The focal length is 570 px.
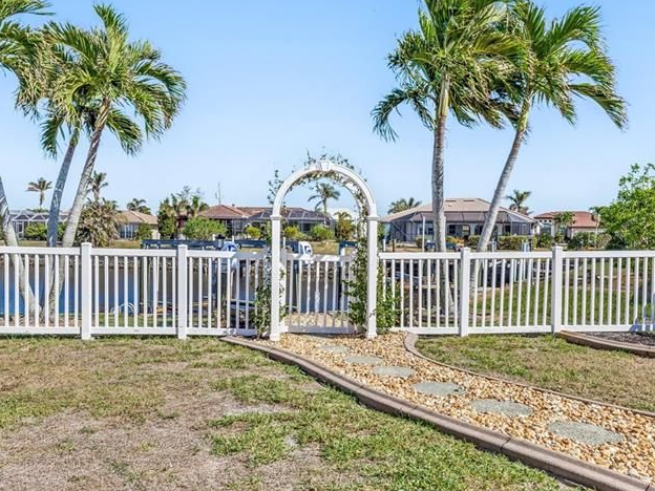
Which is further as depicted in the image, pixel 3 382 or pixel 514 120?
pixel 514 120

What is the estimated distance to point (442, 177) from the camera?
9.07m

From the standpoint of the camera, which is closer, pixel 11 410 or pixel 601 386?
pixel 11 410

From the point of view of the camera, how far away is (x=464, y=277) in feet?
25.2

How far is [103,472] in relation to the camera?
3.09 metres

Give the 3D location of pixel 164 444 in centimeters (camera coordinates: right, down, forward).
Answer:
(-103, 126, 354)

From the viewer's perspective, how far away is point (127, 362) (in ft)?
19.5

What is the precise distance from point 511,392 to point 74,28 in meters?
8.38

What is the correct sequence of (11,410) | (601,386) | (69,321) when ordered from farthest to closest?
(69,321) > (601,386) > (11,410)

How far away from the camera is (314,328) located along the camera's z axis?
306 inches

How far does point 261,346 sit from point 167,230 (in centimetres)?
3989

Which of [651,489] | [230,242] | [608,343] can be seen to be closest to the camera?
[651,489]

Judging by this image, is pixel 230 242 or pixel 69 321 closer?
pixel 69 321

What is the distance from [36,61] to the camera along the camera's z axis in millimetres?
8489

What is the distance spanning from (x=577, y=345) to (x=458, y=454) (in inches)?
177

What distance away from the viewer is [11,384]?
16.3 ft

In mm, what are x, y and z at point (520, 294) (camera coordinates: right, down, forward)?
(2656, 676, 7793)

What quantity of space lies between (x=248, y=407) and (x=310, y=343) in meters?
2.69

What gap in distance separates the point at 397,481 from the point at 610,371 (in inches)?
143

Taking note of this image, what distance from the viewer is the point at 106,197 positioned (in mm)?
53253

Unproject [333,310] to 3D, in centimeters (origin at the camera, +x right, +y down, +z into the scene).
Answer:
(8, 91, 794)

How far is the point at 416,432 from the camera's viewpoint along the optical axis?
3720 mm

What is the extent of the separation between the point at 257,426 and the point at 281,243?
13.4 ft
